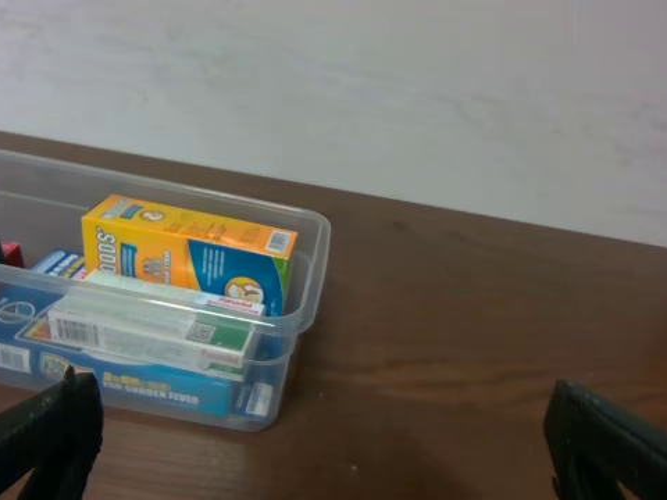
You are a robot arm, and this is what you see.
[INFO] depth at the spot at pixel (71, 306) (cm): 24.3
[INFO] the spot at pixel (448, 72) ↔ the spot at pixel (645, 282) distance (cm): 35.0
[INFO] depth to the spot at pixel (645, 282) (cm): 55.3
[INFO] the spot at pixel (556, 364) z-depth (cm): 39.1
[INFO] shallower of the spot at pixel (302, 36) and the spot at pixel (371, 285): spot at pixel (371, 285)
